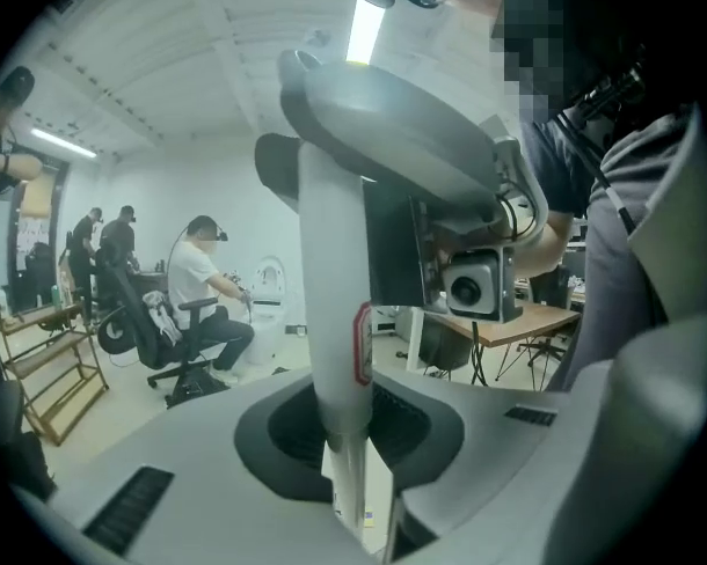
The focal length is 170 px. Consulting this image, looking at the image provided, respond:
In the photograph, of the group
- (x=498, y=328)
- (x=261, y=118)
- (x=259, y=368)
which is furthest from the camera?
(x=261, y=118)

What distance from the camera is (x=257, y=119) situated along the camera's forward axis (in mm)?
1553

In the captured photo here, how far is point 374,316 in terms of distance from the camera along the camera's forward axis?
2297 mm

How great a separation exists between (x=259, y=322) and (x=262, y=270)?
1.840 feet

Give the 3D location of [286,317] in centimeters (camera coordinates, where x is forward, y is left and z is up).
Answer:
(215.0, 85.7, -46.5)

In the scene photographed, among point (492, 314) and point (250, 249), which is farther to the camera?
point (250, 249)

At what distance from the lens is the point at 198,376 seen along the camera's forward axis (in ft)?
2.224

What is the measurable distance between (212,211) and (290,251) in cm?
120.0

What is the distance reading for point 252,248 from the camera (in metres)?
1.939

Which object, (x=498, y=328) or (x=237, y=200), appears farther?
(x=237, y=200)

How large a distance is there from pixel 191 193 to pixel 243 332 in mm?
2169

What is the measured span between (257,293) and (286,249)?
2.160ft

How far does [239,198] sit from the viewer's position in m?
1.815

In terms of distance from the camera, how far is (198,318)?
32.21 inches

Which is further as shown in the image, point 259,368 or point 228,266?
point 228,266

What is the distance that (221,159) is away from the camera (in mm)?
1671

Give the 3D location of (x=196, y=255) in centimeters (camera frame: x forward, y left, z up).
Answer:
(83.1, 95.9, 15.5)

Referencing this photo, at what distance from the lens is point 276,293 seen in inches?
67.33

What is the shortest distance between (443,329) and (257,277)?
1.900 meters

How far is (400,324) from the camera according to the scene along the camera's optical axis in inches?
89.55

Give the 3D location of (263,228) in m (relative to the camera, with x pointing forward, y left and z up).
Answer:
(1.939, 1.109, 0.662)

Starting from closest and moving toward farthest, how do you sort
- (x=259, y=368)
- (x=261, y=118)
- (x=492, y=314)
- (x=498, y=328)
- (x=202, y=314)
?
(x=492, y=314) → (x=498, y=328) → (x=202, y=314) → (x=259, y=368) → (x=261, y=118)

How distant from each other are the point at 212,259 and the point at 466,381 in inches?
121.85
